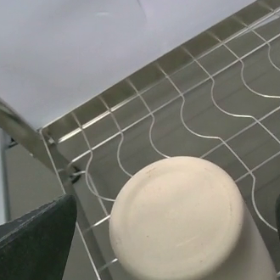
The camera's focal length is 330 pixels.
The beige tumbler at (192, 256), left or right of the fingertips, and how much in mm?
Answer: 7 millimetres to the right
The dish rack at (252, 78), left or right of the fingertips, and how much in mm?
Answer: 90 millimetres to the right
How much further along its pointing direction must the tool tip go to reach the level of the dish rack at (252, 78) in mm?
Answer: about 263 millimetres
